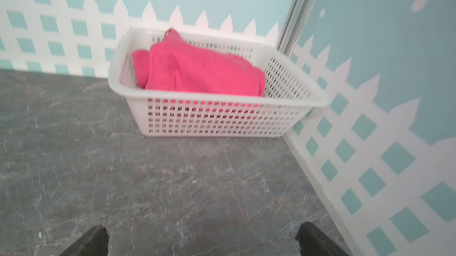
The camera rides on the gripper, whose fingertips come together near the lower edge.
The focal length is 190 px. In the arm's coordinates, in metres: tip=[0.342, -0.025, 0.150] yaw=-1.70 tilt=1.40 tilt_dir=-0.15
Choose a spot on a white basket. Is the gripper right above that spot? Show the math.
White basket: at (169, 113)
Spot straight below the gripper: below the picture
Error right in the picture ~ -0.044 m
Error up in the picture ~ 0.214 m
Picture right, in the arm's axes = (cos(yaw), sin(yaw)) = (cos(-1.70), sin(-1.70)) = (-0.129, -0.992)
Picture up, in the arm's axes = (-sin(yaw), cos(yaw)) = (0.992, -0.129)
Move = error right * picture right + error up * picture up = -0.044 * (-0.129, -0.992) + 0.214 * (0.992, -0.129) = (0.218, 0.016) m
Goal = tip + move = (0.342, -0.025) + (0.218, 0.016) = (0.560, -0.009) m
Length of the move = sqrt(0.218**2 + 0.016**2) = 0.219 m
Lined up (within 0.02 m)? 0.219 >= 0.02, so no
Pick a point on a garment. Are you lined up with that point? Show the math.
Garment: at (178, 66)
Spot straight below the gripper: below the picture
Error right in the picture ~ -0.042 m
Error up in the picture ~ 0.318 m
Picture right, in the arm's axes = (cos(yaw), sin(yaw)) = (cos(-1.70), sin(-1.70)) = (-0.129, -0.992)
Picture up, in the arm's axes = (-sin(yaw), cos(yaw)) = (0.992, -0.129)
Move = error right * picture right + error up * picture up = -0.042 * (-0.129, -0.992) + 0.318 * (0.992, -0.129) = (0.321, 0.001) m
Goal = tip + move = (0.342, -0.025) + (0.321, 0.001) = (0.663, -0.024) m
Length of the move = sqrt(0.321**2 + 0.001**2) = 0.321 m
Lined up (within 0.02 m)? 0.321 >= 0.02, so no
